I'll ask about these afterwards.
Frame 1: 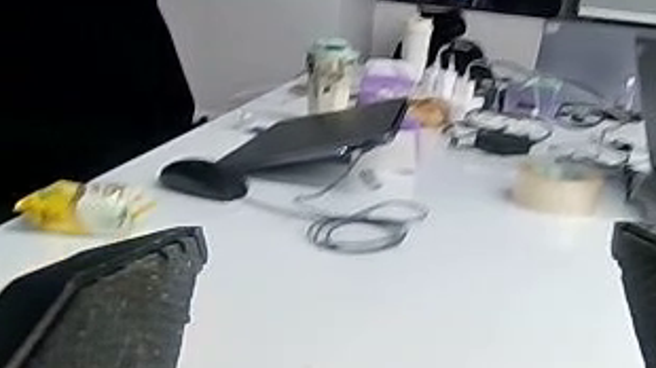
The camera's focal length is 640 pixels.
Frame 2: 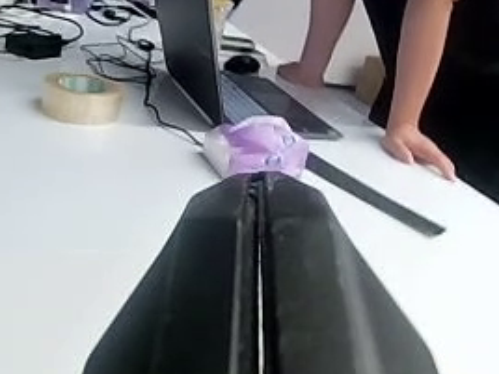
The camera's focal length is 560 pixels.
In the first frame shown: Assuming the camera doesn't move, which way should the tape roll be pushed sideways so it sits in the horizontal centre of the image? Left
